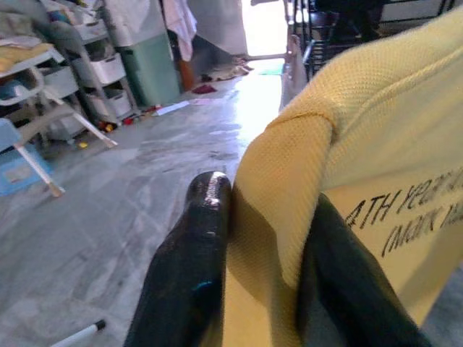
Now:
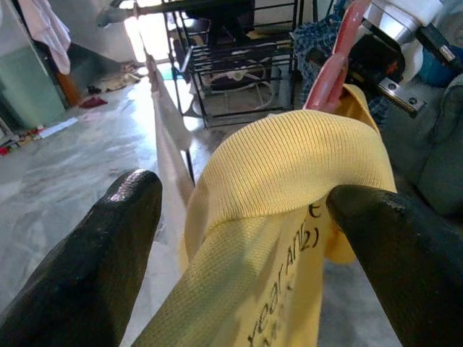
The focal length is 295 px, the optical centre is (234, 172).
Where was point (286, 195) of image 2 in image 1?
moved
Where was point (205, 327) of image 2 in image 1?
moved
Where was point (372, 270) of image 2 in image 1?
on the gripper
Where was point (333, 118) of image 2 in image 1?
moved
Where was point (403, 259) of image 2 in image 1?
on the gripper
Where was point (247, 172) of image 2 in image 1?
moved
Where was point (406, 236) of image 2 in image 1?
on the gripper
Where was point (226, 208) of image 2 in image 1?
moved
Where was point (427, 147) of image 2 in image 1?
out of view
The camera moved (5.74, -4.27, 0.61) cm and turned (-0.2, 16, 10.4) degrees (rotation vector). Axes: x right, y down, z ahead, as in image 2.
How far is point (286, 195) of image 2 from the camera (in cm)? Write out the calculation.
Same point in image 1: it moved, so can't triangulate
Depth by eye ≈ 9.3 cm
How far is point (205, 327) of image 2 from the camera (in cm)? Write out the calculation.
Same point in image 1: it moved, so can't triangulate
Depth by eye ≈ 7.5 cm
